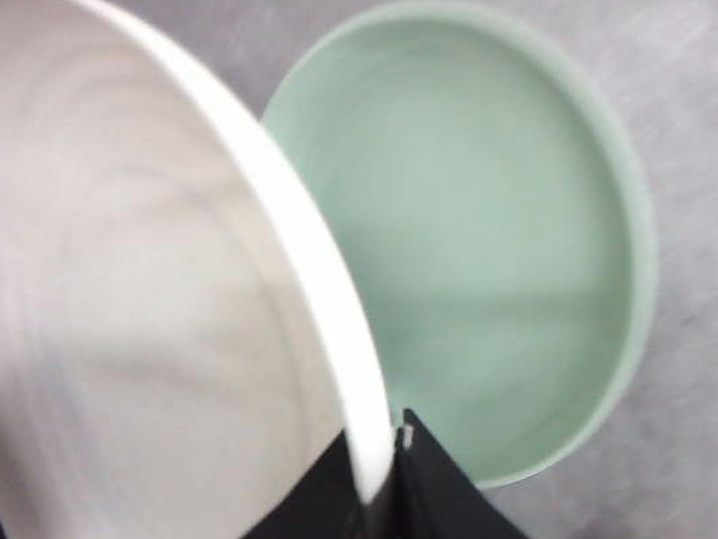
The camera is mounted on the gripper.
Q: Where along the depth axis is the spot at pixel (455, 424), counting from the camera (centimeters)? A rough figure will do. Format: JSON
A: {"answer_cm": 28}
Q: Compute the depth of the spot at pixel (276, 434) in camera coordinates. Use centimeters. A rough figure will do. Format: JSON
A: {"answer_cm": 15}
Q: I'd like to know which is nearer the camera: the spot at pixel (486, 19) or the spot at pixel (106, 134). Format: JSON
A: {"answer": "spot at pixel (106, 134)"}
